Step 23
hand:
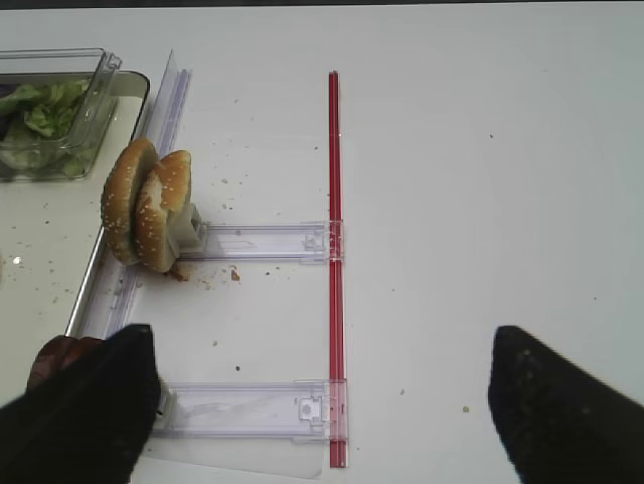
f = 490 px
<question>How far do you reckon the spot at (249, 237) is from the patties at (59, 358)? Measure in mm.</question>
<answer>172 mm</answer>
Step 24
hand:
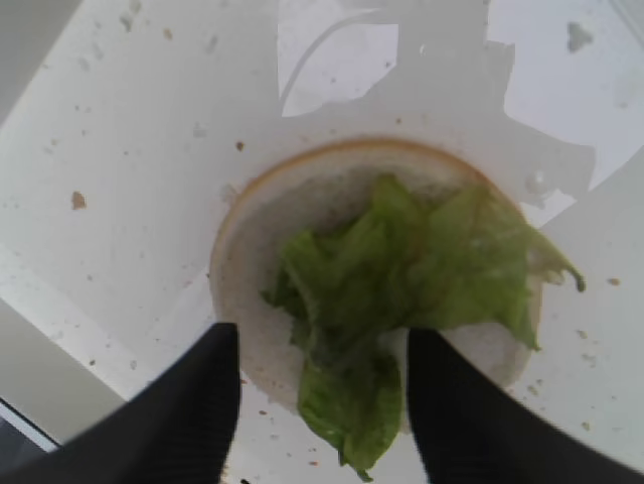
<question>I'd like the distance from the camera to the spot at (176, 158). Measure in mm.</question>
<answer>148 mm</answer>
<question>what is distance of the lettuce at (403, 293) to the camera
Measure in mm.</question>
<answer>112 mm</answer>
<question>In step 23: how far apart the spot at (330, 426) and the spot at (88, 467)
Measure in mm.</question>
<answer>254 mm</answer>
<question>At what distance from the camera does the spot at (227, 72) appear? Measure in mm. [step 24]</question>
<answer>134 mm</answer>
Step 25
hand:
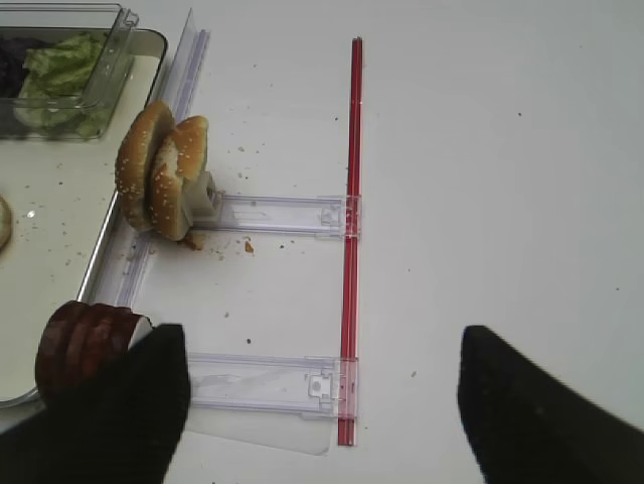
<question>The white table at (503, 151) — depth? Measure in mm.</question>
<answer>438 mm</answer>
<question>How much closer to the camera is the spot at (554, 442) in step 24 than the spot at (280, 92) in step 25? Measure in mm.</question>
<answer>409 mm</answer>
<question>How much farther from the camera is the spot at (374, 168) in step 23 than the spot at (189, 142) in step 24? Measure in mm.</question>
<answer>315 mm</answer>
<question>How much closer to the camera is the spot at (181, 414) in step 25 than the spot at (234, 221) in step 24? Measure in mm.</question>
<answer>25 mm</answer>
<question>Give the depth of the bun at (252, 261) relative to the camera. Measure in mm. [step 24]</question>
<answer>142 mm</answer>
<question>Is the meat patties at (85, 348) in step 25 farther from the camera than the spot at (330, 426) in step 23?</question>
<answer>no</answer>
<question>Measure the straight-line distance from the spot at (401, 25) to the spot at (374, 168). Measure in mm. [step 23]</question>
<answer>240 mm</answer>
